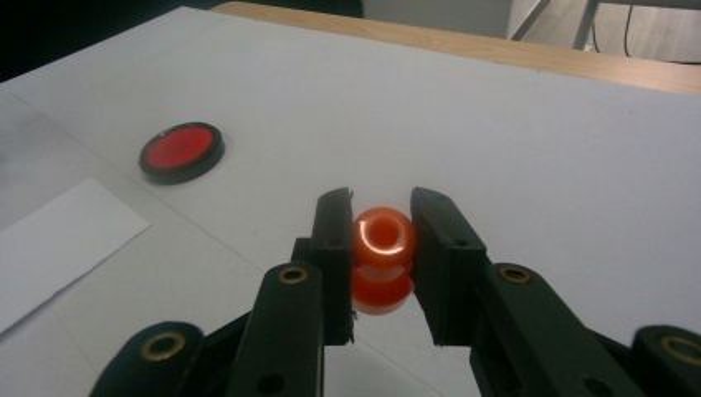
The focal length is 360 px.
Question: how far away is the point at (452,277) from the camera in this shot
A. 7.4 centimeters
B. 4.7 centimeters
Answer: A.

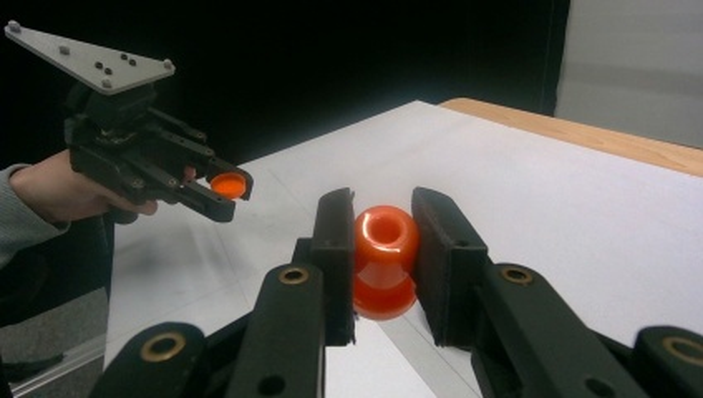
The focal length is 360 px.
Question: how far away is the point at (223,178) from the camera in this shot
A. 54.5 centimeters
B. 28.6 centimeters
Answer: B.

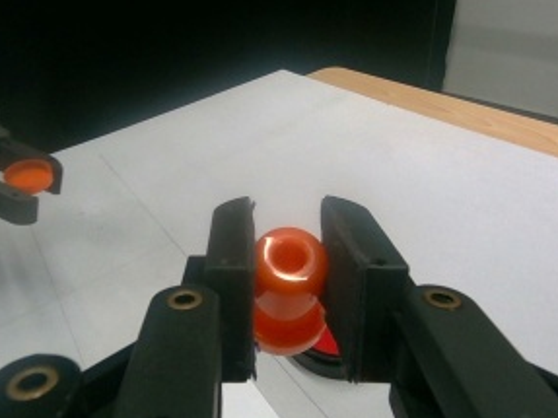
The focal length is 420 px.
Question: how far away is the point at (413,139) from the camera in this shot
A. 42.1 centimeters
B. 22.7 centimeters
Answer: A.

